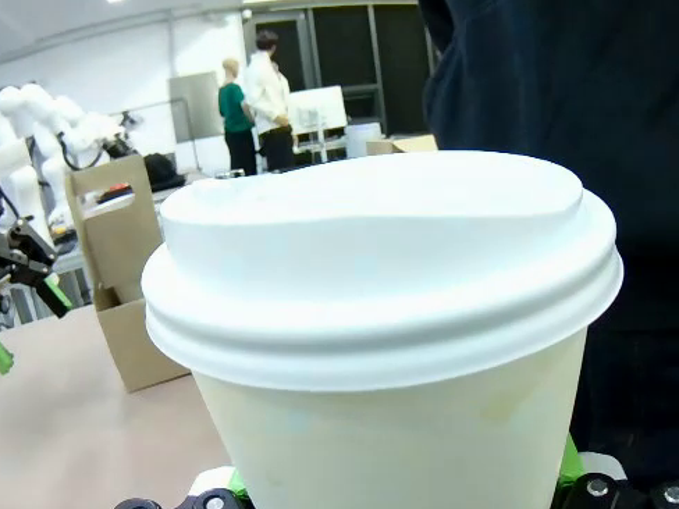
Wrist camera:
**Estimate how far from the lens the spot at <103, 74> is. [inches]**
219.3 inches

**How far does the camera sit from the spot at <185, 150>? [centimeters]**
607.3 centimeters

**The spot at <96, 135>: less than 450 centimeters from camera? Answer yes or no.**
yes

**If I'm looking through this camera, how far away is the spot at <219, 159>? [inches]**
244.0 inches

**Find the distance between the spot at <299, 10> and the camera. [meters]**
6.047 meters

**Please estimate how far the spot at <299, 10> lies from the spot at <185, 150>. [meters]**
2.309 meters

